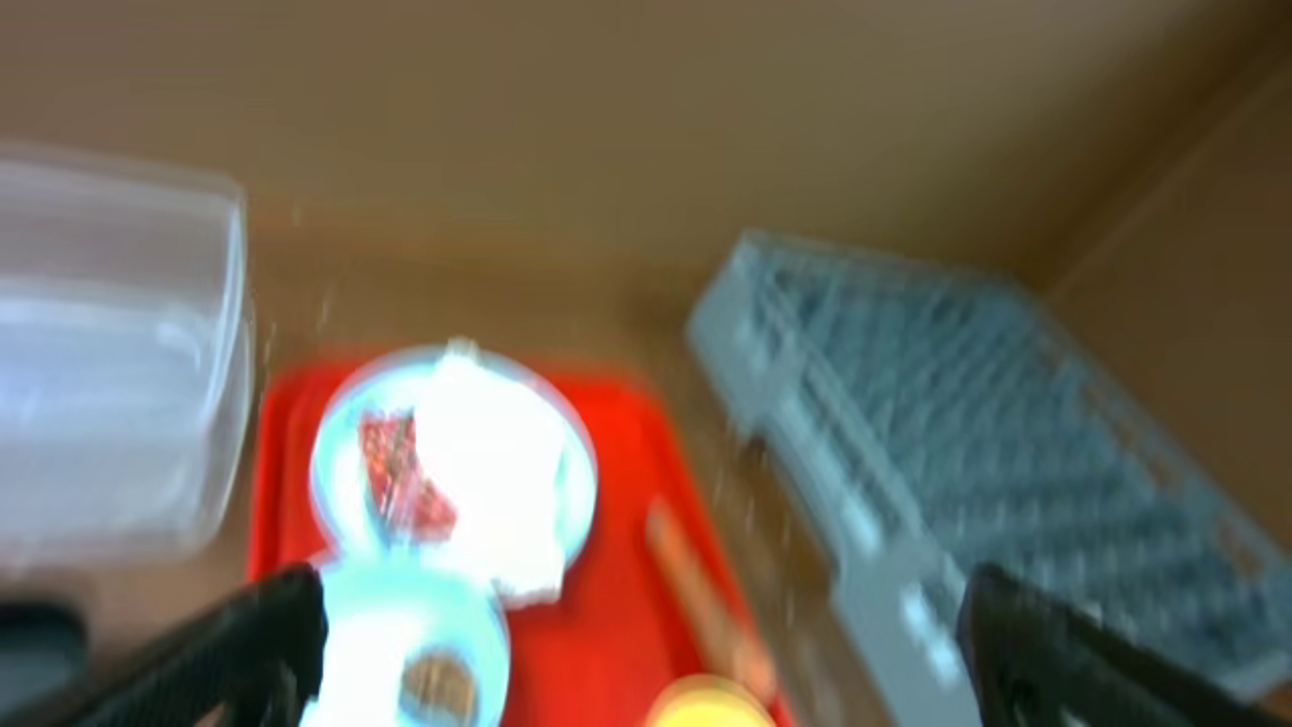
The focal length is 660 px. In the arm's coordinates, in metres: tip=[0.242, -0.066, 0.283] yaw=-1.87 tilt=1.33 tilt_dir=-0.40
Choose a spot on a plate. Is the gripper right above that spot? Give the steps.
Plate: at (578, 491)
Where the gripper would land: below the picture
Offset right in the picture ≈ 0.067 m
Offset up in the picture ≈ 0.246 m
Picture right, in the arm's axes = (cos(yaw), sin(yaw)) = (cos(-1.87), sin(-1.87)) = (-0.295, -0.956)
Picture up, in the arm's axes = (-sin(yaw), cos(yaw)) = (0.956, -0.295)
Move = offset right × picture right + offset up × picture up = 0.067 × (-0.295, -0.956) + 0.246 × (0.956, -0.295) = (0.215, -0.137) m
Target = tip + move = (0.242, -0.066) + (0.215, -0.137) = (0.457, -0.203) m
Distance to move = √(0.215² + (-0.137)²) = 0.255 m
Lined up (within 0.02 m)? 0.255 ≥ 0.02, so no
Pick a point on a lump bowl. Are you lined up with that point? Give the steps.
Lump bowl: at (414, 647)
Where the gripper would land: below the picture
Offset right in the picture ≈ -0.016 m
Offset up in the picture ≈ 0.113 m
Picture right, in the arm's axes = (cos(yaw), sin(yaw)) = (cos(-1.87), sin(-1.87)) = (-0.295, -0.956)
Picture up, in the arm's axes = (-sin(yaw), cos(yaw)) = (0.956, -0.295)
Move = offset right × picture right + offset up × picture up = -0.016 × (-0.295, -0.956) + 0.113 × (0.956, -0.295) = (0.113, -0.018) m
Target = tip + move = (0.242, -0.066) + (0.113, -0.018) = (0.355, -0.084) m
Distance to move = √(0.113² + (-0.018)²) = 0.114 m
Lined up (within 0.02 m)? 0.114 ≥ 0.02, so no
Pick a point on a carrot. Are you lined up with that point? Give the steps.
Carrot: at (697, 588)
Where the gripper would land: below the picture
Offset right in the picture ≈ 0.152 m
Offset up in the picture ≈ 0.183 m
Picture right, in the arm's axes = (cos(yaw), sin(yaw)) = (cos(-1.87), sin(-1.87)) = (-0.295, -0.956)
Picture up, in the arm's axes = (-sin(yaw), cos(yaw)) = (0.956, -0.295)
Move = offset right × picture right + offset up × picture up = 0.152 × (-0.295, -0.956) + 0.183 × (0.956, -0.295) = (0.130, -0.199) m
Target = tip + move = (0.242, -0.066) + (0.130, -0.199) = (0.372, -0.265) m
Distance to move = √(0.130² + (-0.199)²) = 0.238 m
Lined up (within 0.02 m)? 0.238 ≥ 0.02, so no
